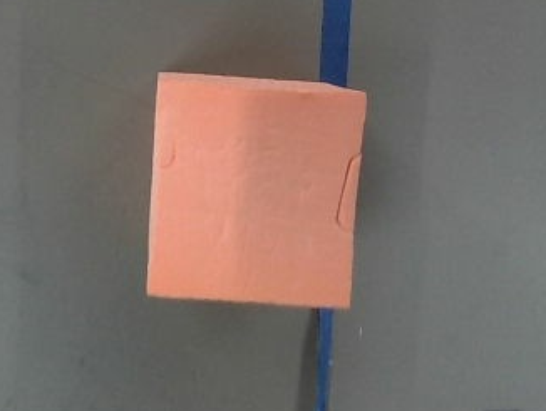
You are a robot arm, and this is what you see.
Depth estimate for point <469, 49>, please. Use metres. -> Point <469, 49> sits about 0.28m away.
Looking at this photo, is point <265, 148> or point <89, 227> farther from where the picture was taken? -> Point <89, 227> is further.
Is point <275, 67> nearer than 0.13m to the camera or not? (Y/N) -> N
